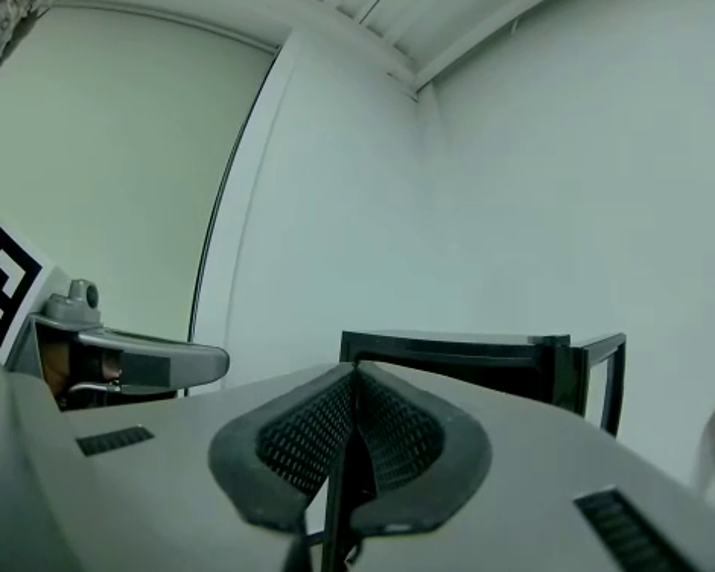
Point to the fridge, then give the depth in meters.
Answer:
(476,358), 0.335 meters

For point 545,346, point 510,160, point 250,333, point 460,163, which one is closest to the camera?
point 545,346

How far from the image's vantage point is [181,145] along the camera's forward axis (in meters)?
0.77

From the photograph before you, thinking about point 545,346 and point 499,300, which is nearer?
point 545,346

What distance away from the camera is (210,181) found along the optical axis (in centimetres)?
85.2

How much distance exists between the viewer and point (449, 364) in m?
0.35

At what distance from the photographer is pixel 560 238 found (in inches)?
28.04

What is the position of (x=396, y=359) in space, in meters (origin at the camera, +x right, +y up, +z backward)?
(0.067, -0.129, -0.397)

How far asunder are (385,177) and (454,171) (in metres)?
0.41

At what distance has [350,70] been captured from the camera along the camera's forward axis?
1.02 m

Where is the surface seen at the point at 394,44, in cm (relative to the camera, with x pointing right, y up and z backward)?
(26.8, 171.5, -111.1)

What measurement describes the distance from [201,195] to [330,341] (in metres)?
0.82

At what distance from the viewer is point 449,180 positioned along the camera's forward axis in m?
1.15

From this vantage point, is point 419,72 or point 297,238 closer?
point 297,238

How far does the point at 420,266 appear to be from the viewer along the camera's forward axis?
1.16m

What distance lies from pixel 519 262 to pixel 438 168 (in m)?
0.72

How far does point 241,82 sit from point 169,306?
46.95 inches

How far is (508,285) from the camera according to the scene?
2.914ft
